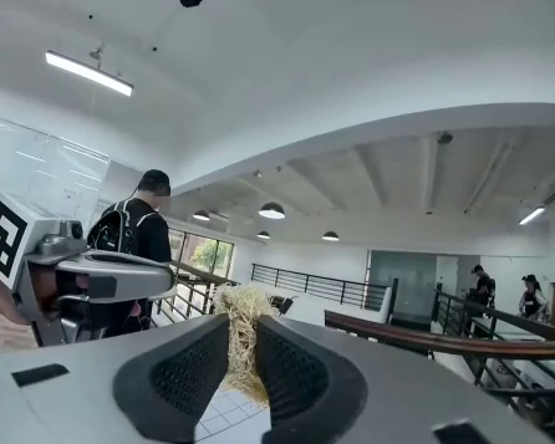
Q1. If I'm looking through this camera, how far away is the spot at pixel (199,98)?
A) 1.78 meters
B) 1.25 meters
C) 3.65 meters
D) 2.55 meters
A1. D

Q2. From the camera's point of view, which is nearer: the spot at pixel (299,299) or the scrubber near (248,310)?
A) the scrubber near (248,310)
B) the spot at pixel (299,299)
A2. A

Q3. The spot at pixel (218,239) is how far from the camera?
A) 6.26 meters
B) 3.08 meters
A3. A

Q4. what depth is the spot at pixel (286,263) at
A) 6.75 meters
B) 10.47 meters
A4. A

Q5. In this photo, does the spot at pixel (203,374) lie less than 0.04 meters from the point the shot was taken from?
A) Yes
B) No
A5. B

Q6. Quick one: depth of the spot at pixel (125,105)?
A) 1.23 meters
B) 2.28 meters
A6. B

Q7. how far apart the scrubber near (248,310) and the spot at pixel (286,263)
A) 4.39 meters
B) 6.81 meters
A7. B

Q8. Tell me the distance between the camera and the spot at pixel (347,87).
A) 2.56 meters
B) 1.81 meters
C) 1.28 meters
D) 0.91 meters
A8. C

